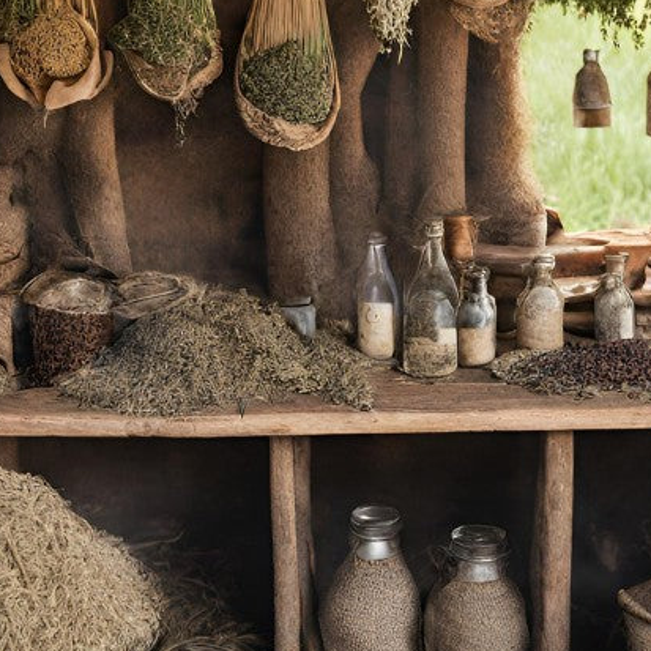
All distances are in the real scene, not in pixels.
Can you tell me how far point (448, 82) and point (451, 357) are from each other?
0.93 metres

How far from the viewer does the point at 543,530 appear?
12.7ft

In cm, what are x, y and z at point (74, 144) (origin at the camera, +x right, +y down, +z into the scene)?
(-80, -58, 423)

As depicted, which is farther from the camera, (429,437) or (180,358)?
(429,437)

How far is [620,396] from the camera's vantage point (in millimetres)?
3695

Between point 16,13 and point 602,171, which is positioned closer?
point 16,13

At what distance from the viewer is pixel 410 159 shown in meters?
4.33

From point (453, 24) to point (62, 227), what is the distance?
143cm

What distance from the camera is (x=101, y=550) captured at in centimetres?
357

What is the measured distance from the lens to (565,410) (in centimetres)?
360

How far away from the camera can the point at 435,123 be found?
4.22 metres

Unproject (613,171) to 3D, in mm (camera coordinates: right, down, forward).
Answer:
(1103, -589, 4957)

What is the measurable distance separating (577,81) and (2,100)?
5.99 feet

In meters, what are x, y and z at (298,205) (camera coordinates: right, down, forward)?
(-0.09, -0.38, 4.21)

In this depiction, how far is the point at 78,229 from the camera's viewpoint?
4.31m

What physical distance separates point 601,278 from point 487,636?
3.92 ft

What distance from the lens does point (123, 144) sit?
4.36 meters

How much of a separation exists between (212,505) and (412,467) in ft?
2.30

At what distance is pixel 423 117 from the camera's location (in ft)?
13.9

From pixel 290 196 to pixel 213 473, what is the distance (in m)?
1.04

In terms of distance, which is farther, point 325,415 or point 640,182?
point 640,182
